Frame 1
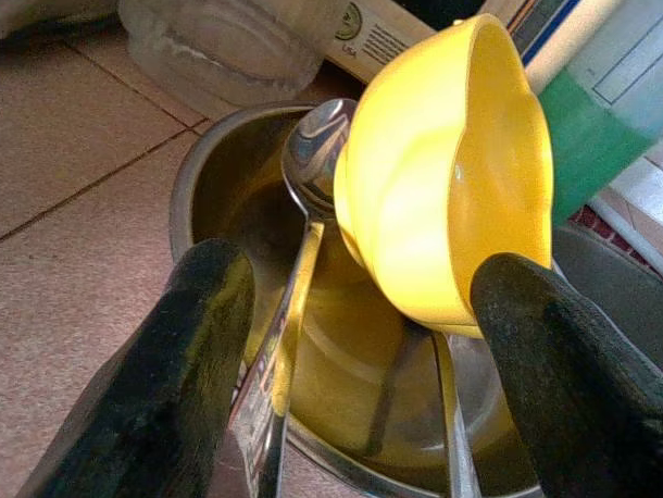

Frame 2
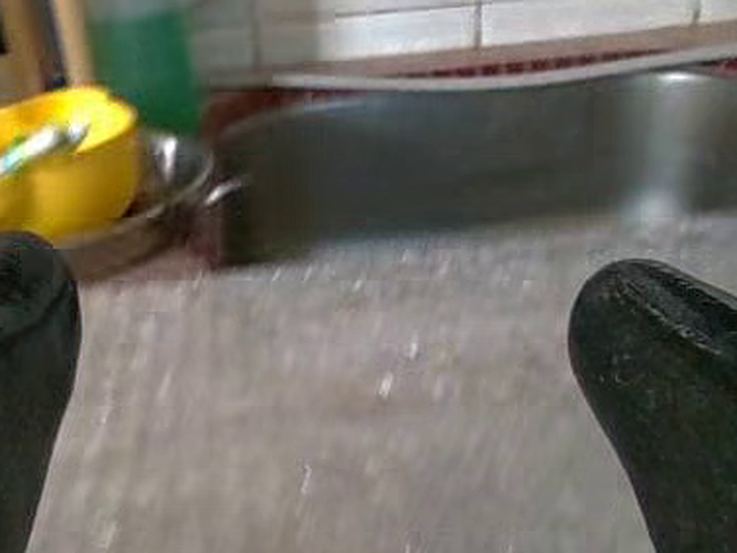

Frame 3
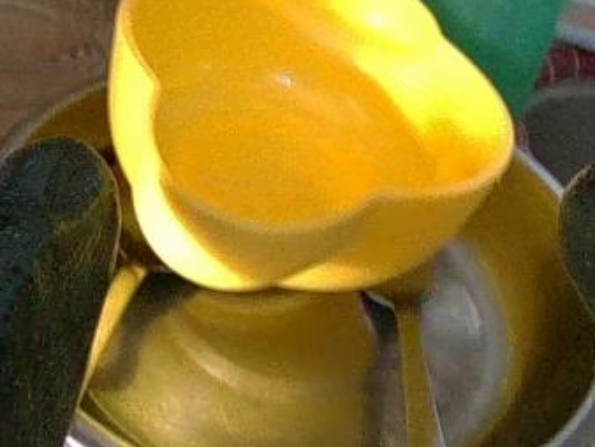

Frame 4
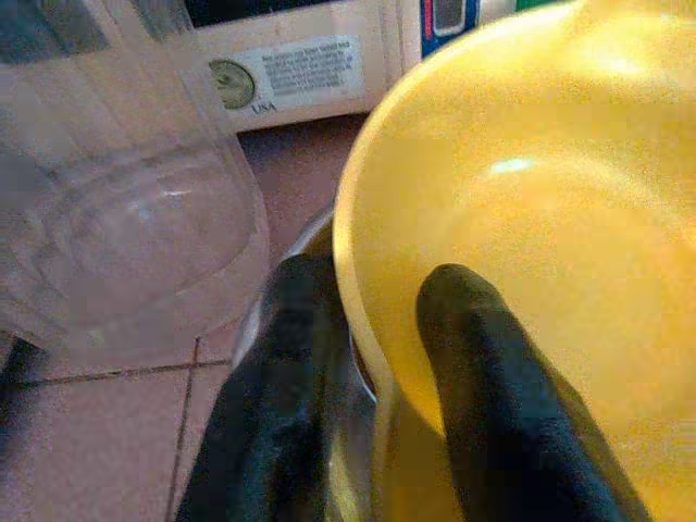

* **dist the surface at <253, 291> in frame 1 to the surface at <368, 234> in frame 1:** 4 cm
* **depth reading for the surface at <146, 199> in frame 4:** 16 cm
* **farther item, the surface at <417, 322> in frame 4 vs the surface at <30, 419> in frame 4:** the surface at <30, 419> in frame 4
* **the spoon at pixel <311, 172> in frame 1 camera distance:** 16 cm
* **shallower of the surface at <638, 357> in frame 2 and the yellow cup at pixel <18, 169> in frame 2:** the surface at <638, 357> in frame 2
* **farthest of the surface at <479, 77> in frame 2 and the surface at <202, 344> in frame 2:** the surface at <479, 77> in frame 2
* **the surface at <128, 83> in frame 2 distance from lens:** 48 cm
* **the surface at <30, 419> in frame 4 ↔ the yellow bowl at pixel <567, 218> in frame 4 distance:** 19 cm
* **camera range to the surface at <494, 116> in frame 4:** 12 cm
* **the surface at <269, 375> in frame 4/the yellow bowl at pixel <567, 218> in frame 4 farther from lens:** the yellow bowl at pixel <567, 218> in frame 4
